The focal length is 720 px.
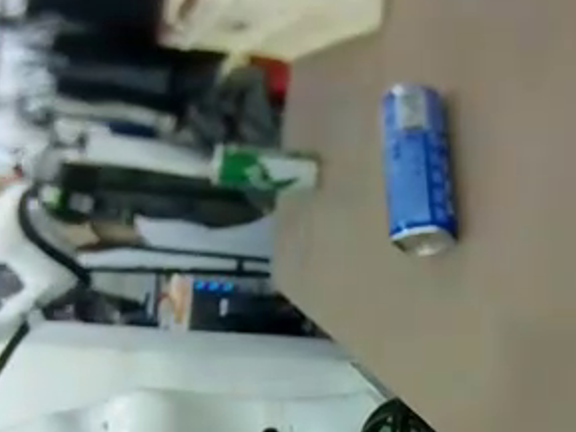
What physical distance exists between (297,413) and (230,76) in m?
0.919

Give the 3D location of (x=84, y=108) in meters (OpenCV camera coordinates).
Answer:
(-0.491, -0.271, 1.748)

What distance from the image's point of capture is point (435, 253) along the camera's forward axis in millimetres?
613

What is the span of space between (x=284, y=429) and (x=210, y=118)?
93.6 cm

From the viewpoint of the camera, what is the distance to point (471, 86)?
57.4 centimetres

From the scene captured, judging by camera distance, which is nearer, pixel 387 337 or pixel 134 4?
pixel 387 337

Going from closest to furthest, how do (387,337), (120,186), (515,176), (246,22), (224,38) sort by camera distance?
(515,176) → (387,337) → (246,22) → (224,38) → (120,186)

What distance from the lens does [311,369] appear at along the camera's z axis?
1970 millimetres

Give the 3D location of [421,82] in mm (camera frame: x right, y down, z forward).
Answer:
(123, -125, 670)

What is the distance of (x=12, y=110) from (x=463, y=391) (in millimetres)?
1572

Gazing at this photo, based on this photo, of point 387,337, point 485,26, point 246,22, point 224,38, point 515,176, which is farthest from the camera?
point 224,38

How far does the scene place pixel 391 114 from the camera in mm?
609

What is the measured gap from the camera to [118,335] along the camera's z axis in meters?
1.849

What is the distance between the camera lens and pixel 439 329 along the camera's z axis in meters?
0.591

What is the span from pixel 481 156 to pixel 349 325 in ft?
0.979

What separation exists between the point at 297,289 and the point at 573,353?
23.63 inches

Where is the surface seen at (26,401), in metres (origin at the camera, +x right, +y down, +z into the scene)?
(-0.647, 0.447, 1.702)

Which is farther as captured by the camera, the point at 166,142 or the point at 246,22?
the point at 166,142

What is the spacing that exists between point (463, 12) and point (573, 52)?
0.169 metres

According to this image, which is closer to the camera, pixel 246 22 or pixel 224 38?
pixel 246 22

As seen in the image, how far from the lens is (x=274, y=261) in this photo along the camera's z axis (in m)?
1.122

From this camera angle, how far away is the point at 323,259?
893 mm

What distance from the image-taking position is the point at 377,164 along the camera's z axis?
76.0cm
